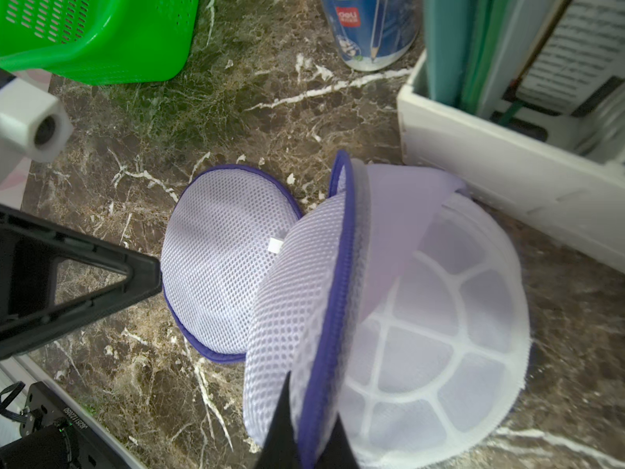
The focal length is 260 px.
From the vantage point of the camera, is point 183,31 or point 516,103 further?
point 183,31

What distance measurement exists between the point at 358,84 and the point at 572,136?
5.83 inches

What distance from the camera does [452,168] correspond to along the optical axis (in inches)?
6.54

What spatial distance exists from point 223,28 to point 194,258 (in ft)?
0.780

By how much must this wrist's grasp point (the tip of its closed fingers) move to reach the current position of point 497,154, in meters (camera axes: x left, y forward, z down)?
(-0.087, 0.028, -0.085)

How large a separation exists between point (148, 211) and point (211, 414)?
0.220m

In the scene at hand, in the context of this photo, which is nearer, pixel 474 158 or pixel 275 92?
pixel 474 158

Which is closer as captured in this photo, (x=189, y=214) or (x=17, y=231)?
(x=17, y=231)

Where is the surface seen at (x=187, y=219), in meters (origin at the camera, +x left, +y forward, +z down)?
(0.127, 0.260, -0.014)

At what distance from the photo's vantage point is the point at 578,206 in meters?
0.124

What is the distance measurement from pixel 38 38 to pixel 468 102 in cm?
49.7

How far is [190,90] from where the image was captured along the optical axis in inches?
11.65

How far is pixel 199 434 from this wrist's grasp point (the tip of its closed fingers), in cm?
23.3

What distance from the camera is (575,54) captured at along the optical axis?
0.444ft

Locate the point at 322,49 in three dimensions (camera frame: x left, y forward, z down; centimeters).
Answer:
(-0.9, 24.1, -15.8)

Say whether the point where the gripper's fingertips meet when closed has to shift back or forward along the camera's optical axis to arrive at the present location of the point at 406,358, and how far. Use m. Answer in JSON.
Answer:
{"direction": "forward", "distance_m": 0.051}

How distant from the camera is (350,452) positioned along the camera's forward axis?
61 millimetres

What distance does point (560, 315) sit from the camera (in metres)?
0.169

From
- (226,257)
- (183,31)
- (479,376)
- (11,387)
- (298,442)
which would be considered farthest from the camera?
(11,387)

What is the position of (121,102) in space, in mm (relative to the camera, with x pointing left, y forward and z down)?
(255, 338, -164)

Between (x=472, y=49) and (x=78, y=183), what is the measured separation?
1.542 ft

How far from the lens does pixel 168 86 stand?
0.310 metres

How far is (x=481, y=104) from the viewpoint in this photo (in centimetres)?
13.0

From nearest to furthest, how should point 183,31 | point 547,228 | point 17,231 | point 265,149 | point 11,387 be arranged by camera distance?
point 17,231 < point 547,228 < point 265,149 < point 183,31 < point 11,387

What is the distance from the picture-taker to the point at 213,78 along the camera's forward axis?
28.5 cm

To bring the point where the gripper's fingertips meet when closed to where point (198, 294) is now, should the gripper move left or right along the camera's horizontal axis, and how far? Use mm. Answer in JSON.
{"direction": "left", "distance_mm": 107}

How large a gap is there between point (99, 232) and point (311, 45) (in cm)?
33.4
